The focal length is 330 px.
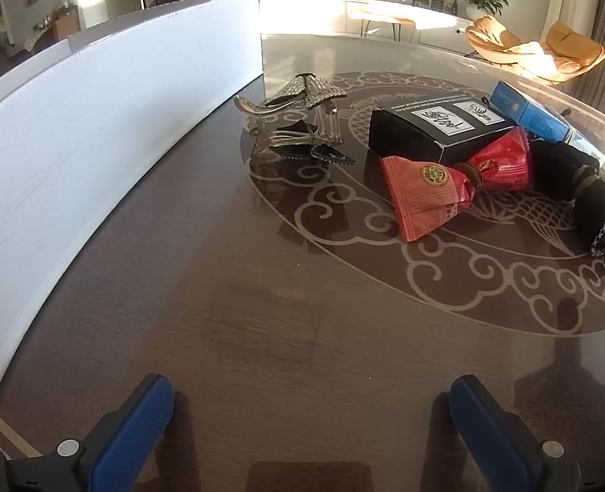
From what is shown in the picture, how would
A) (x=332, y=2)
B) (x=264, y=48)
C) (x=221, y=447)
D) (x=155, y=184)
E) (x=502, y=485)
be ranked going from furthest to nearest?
1. (x=332, y=2)
2. (x=264, y=48)
3. (x=155, y=184)
4. (x=221, y=447)
5. (x=502, y=485)

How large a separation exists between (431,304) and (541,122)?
174 mm

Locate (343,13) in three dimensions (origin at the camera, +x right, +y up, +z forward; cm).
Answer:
(31.0, 190.2, 216.0)

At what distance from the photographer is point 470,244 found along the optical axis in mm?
150

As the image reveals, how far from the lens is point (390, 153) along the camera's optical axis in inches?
7.56

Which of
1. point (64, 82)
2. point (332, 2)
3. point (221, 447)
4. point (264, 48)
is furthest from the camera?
point (332, 2)

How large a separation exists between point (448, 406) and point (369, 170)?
13.7 cm

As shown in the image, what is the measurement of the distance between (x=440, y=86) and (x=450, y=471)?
35.1cm

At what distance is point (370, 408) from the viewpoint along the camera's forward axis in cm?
10.1

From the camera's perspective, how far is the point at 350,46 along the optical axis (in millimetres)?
414

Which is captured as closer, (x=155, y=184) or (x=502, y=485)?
(x=502, y=485)

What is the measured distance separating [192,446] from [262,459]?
2.5 centimetres

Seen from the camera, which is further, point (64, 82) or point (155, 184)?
point (155, 184)

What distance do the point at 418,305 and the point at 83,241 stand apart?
175mm

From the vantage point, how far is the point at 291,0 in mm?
2198

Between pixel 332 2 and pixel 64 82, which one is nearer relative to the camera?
pixel 64 82

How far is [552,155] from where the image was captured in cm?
16.4

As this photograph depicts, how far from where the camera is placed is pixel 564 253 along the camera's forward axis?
14.7 centimetres

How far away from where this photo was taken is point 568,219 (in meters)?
0.167

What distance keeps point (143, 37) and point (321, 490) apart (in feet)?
0.780

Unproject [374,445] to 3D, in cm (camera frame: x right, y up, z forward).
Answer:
(2.4, -6.5, 9.2)

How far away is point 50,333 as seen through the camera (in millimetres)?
121

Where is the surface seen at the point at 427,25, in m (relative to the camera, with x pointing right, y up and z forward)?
(0.959, 1.779, 2.042)
